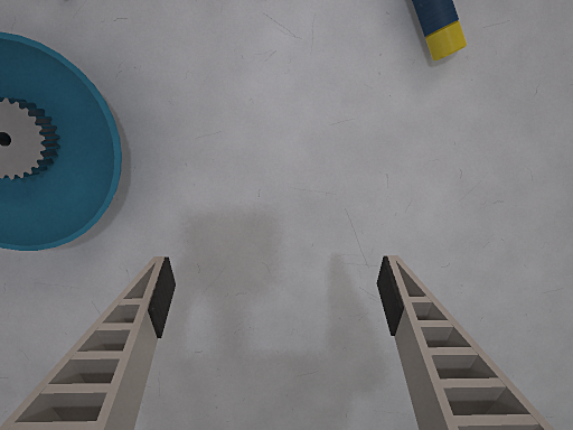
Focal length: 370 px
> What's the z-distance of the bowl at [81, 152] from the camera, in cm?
22.0 cm.
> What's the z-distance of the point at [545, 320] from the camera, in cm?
26.1 cm.
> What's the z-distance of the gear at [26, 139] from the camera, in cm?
20.2 cm.
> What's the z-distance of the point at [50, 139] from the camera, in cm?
20.8 cm.
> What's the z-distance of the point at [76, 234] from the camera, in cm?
20.6 cm.
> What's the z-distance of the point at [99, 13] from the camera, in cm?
20.6 cm.
